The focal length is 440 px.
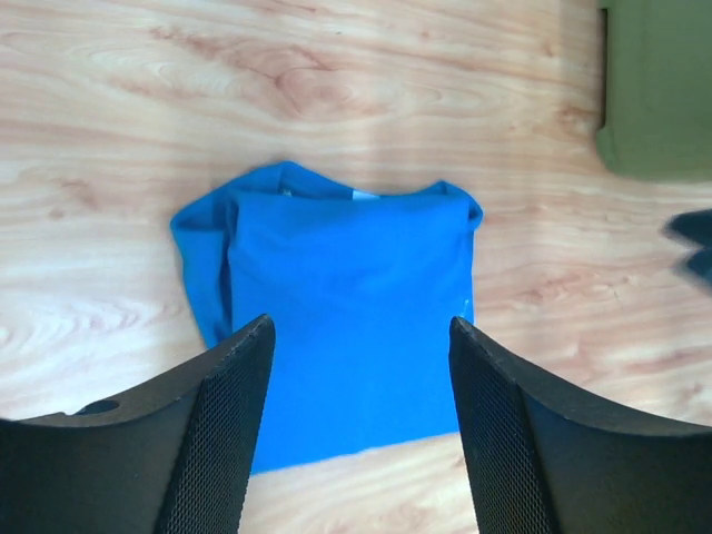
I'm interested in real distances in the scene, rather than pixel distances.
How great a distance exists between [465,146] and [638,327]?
33.7 centimetres

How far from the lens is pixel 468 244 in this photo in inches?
15.35

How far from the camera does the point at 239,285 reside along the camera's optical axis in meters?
0.297

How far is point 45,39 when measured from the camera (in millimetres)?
266

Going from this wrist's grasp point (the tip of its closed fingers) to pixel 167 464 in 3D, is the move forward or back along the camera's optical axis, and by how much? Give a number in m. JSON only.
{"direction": "back", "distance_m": 0.079}

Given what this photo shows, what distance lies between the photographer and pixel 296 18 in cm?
33.0

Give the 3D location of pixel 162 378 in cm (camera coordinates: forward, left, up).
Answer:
(9.2, 4.3, -2.3)

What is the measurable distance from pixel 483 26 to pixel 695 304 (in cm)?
47.5

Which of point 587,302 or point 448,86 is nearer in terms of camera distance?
point 448,86

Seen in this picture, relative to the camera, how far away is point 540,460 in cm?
7.4

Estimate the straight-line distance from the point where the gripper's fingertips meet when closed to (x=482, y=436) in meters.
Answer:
0.055

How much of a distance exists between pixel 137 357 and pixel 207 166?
0.472 feet

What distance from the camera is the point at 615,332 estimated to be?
51.8 cm

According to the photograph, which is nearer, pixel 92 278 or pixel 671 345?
pixel 92 278

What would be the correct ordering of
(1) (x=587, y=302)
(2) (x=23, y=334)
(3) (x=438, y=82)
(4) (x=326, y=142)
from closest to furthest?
(2) (x=23, y=334) < (4) (x=326, y=142) < (3) (x=438, y=82) < (1) (x=587, y=302)

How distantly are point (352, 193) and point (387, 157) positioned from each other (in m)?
0.049

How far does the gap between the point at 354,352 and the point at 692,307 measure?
0.517 metres

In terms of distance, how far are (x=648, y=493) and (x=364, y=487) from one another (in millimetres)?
377

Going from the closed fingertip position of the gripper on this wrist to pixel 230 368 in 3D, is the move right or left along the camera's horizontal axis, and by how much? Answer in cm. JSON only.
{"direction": "left", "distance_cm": 3.0}

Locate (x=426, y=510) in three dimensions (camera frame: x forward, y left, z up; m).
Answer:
(0.418, -0.061, -0.233)

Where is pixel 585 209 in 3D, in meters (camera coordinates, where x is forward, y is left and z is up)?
(0.480, -0.247, 0.067)

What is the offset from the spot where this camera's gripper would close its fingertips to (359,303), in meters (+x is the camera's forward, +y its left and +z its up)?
(0.184, 0.002, -0.005)

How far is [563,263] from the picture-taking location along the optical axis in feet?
1.548

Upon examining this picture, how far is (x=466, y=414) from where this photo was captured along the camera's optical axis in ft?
0.411

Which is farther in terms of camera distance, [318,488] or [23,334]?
[318,488]

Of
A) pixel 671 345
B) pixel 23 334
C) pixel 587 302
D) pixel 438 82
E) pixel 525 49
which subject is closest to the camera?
pixel 23 334

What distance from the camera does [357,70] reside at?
354mm
